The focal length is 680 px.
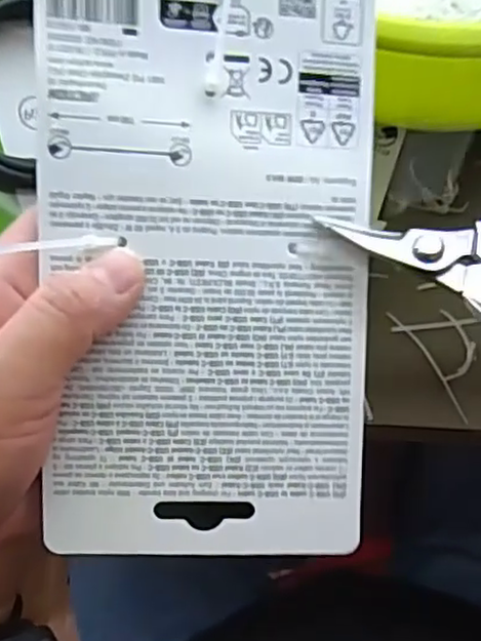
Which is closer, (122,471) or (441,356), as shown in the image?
(122,471)

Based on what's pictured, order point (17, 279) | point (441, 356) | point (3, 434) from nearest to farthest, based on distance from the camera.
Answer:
point (3, 434), point (17, 279), point (441, 356)

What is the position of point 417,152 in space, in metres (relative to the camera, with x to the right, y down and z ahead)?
(0.085, -0.078, 0.344)

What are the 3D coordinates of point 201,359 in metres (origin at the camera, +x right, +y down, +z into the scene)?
(-0.012, 0.013, 0.209)

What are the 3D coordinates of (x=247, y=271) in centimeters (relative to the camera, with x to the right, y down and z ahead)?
(0.2, -1.4, 21.3)

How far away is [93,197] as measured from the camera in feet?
0.68

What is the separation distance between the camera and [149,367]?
20.8 cm

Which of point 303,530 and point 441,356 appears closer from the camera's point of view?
point 303,530

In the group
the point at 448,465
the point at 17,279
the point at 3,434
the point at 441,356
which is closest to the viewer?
the point at 3,434

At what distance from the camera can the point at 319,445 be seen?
0.693ft

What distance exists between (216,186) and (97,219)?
0.122 feet

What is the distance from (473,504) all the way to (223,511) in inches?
15.99

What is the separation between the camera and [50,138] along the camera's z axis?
207 millimetres

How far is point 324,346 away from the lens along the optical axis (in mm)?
214

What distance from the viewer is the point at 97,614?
1.676 ft

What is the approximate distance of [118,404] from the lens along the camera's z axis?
0.21 meters

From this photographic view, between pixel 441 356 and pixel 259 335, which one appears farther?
pixel 441 356

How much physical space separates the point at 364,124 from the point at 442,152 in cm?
13.5

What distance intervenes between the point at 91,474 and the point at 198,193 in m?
0.09

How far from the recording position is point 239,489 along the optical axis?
0.683ft

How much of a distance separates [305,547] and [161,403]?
0.213 feet

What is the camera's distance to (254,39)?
0.714ft

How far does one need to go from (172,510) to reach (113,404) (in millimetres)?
38
